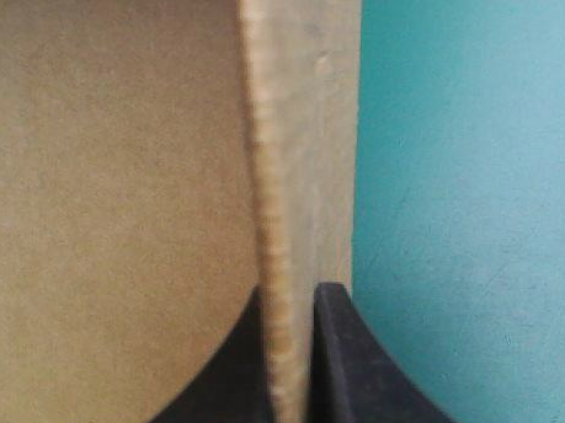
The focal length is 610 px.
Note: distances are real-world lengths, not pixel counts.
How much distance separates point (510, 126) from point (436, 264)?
0.118 m

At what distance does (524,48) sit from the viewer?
0.457 meters

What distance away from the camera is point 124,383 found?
0.210m

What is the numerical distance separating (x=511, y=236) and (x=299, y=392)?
0.368 meters

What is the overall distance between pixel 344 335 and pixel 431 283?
344 millimetres

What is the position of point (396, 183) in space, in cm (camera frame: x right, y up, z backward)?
(8.6, 2.1, -45.5)

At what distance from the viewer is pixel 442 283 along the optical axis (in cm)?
42.5

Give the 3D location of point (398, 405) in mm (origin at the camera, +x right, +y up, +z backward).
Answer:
(15, -25, -79)

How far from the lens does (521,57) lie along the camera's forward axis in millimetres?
456

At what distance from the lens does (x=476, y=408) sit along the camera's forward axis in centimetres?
39.6

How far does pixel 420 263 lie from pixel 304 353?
0.353 m

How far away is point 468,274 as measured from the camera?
1.385ft

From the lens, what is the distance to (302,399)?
0.088 metres

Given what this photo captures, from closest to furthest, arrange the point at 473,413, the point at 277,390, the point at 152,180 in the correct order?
the point at 277,390 → the point at 152,180 → the point at 473,413

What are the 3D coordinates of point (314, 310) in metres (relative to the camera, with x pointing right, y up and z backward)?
(0.006, -0.017, -0.107)

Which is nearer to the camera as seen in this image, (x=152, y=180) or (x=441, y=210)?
(x=152, y=180)

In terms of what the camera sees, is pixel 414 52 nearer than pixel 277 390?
No

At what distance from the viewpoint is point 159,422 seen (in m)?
0.075

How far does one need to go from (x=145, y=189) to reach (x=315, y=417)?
0.113 meters

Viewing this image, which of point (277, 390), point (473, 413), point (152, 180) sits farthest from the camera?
point (473, 413)

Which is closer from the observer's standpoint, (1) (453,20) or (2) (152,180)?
(2) (152,180)

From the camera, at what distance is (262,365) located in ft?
0.291
